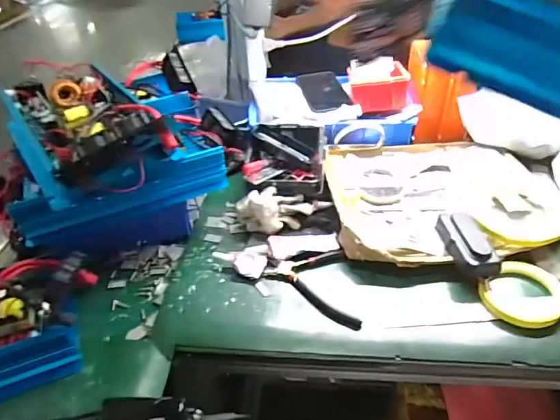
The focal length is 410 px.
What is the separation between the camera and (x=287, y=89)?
30.57 inches

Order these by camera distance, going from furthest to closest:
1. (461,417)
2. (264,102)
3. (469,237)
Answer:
(461,417), (264,102), (469,237)

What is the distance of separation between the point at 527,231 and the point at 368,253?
23.0 centimetres

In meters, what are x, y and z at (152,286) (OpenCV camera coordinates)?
(-0.171, 0.102, 0.550)

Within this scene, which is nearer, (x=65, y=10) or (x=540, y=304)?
(x=540, y=304)

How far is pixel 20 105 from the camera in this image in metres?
0.587

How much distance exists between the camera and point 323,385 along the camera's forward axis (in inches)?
40.24

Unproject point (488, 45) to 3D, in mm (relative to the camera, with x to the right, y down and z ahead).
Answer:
(139, -110, 272)

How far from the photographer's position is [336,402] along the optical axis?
1019 mm

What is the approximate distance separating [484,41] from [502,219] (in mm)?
384

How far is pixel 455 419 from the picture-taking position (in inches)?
39.98

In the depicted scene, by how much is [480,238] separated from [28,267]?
57.5cm

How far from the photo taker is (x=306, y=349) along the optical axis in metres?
0.468

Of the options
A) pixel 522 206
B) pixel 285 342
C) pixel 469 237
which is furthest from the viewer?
pixel 522 206

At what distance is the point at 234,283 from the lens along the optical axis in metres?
0.540

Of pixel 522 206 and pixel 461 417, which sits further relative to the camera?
pixel 461 417

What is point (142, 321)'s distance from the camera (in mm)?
505

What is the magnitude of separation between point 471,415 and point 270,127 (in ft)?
2.859

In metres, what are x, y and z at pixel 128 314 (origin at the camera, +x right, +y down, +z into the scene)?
(-0.193, 0.132, 0.521)

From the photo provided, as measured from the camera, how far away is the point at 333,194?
60.9cm

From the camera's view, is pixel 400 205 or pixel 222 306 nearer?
pixel 222 306

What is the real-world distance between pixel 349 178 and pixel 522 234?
0.255m

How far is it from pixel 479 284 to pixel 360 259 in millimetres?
148
